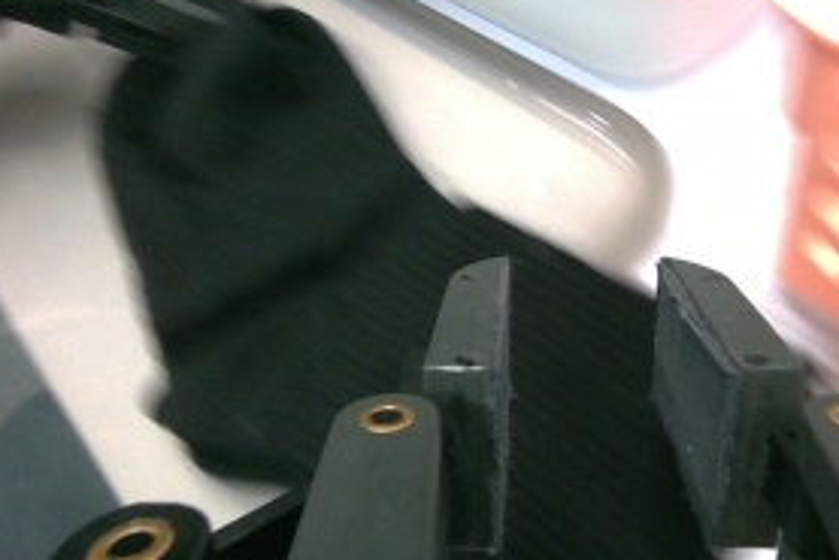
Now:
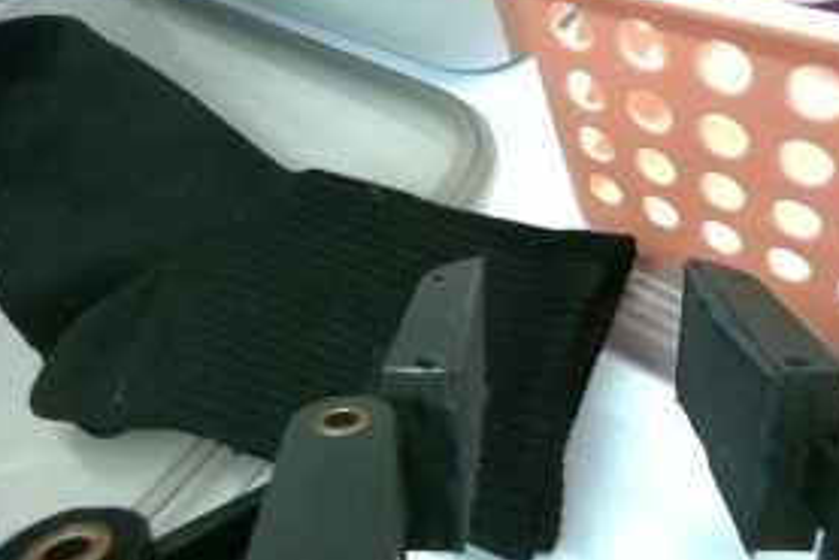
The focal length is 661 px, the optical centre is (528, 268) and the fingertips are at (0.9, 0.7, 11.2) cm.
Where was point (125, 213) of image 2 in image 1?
[273, 230]
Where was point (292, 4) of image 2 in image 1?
out of view
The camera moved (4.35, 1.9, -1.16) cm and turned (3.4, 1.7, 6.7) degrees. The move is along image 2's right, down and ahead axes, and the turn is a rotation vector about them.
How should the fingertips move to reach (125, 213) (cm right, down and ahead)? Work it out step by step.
In image 1: (273, 230)
Lens distortion: small
With the camera's turn undone = (273, 230) rotated by (-3.4, -1.7, -6.7) degrees = (250, 300)
Shift in x = 250 − 125 = 125 px
Pixels from centre = 250 − 528 = -278 px
Depth = (focal length × move right − pixels from centre × move ahead) ÷ shift = (661 × 4.35 − (-278) × (-1.16)) ÷ 125 = (2875.35 − 322.48) ÷ 125 = 2552.87 ÷ 125 = 20.4 cm
Right of the camera = (x − centre x) × depth ÷ focal length = (125 − 528) × 20.4 ÷ 661 = -12.4 cm
Down from the camera = (y − centre y) × depth ÷ focal length = (213 − 268) × 20.4 ÷ 661 = -1.7 cm
From the fingertips = (right, down, depth) − fingertips = (-12.4, -1.7, 20.4) − (0.9, 0.7, 11.2) = (-13.3, -2.4, 9.2) cm
If I closed now, would that point be between the fingertips? no
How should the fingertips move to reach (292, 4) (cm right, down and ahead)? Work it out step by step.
In image 1: out of view, so can't triangulate
Estimated depth ≈ 25.7 cm
Right of the camera ≈ -9.3 cm
Down from the camera ≈ -10.4 cm
From the fingertips = (right, down, depth) − fingertips = (-9.3, -10.4, 25.7) − (0.9, 0.7, 11.2) = (-10.2, -11.1, 14.5) cm
If I closed now, would that point be between the fingertips? no
